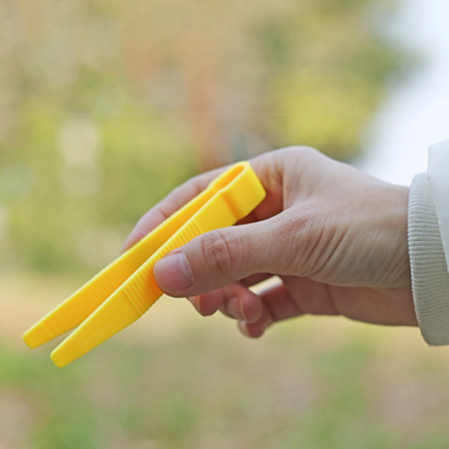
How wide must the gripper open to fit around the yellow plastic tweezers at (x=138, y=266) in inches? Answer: 0.9
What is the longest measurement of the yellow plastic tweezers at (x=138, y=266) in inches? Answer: 5.0
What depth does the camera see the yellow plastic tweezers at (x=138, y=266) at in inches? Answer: 14.8
